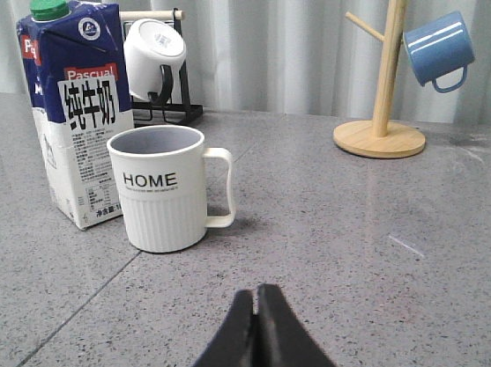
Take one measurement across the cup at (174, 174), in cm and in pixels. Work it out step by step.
Actual size ≈ 11.3 cm
Edge pixels: (163, 126), (190, 245)
Apparent size = √((190 − 163)² + (245 − 126)²) = 122 px
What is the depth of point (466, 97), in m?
0.73
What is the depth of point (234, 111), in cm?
81.1
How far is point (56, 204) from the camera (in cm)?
46.5
